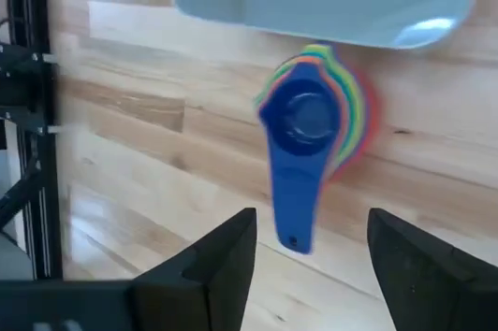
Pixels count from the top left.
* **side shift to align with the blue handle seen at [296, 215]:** 0.004m to the left
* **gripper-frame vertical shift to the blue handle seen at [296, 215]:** 0.048m down
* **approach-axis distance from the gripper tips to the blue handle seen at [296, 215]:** 0.093m
